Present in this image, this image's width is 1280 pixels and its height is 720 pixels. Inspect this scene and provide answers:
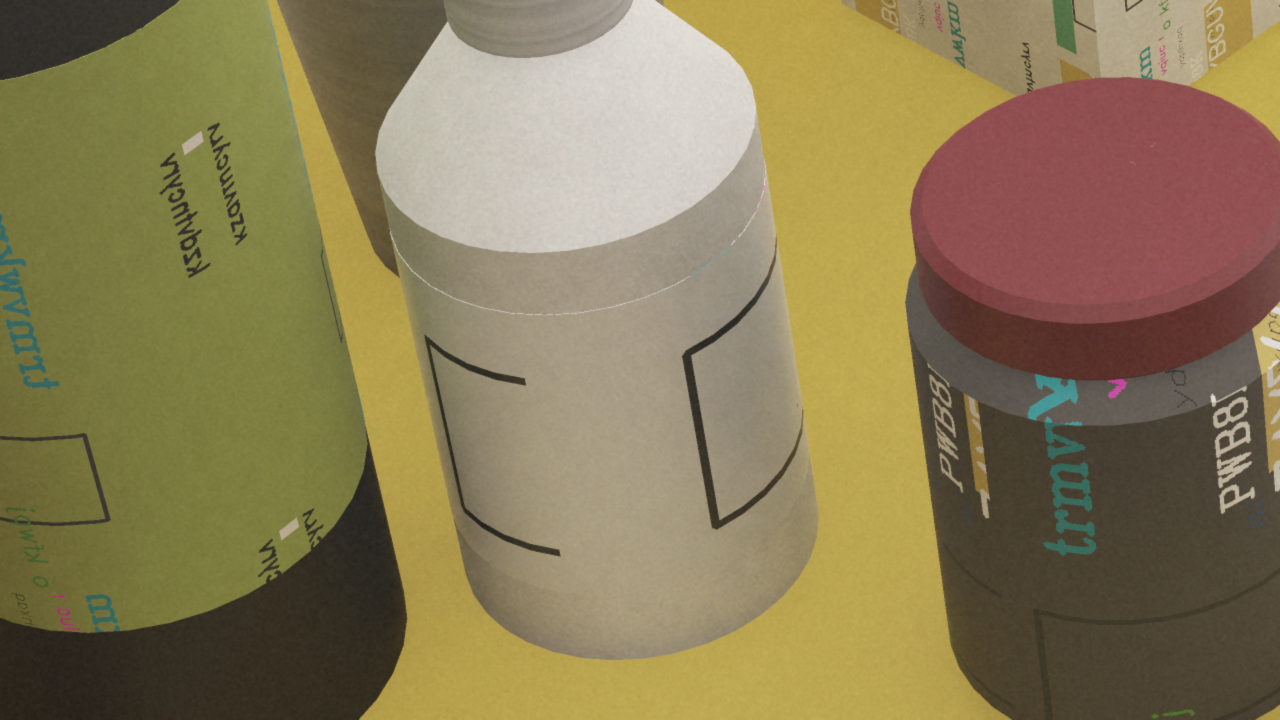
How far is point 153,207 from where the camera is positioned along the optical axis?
735 millimetres

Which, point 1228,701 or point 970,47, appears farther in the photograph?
point 970,47

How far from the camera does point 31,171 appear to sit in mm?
723

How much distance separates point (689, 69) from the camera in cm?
77.3

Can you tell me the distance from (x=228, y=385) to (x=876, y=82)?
209 millimetres

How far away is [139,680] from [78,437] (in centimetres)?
5.3

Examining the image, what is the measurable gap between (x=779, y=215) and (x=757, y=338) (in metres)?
0.11

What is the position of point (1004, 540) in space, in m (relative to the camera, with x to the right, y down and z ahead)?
(0.056, 0.028, 0.761)

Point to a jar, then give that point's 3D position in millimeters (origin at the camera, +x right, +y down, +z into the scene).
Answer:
[1105, 400], at (70, 6, 736)

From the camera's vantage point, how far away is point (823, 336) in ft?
2.88

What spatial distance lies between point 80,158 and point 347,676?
0.12 metres

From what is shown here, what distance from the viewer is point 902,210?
2.954 feet

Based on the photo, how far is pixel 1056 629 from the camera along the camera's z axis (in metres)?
0.77

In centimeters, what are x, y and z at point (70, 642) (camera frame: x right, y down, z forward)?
(-9.1, 4.5, 78.7)

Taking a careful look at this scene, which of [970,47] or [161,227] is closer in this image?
[161,227]

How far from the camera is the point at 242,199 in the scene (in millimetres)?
749

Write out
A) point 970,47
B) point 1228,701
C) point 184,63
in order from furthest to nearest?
point 970,47
point 1228,701
point 184,63

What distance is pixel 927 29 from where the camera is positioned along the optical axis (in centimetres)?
93.1
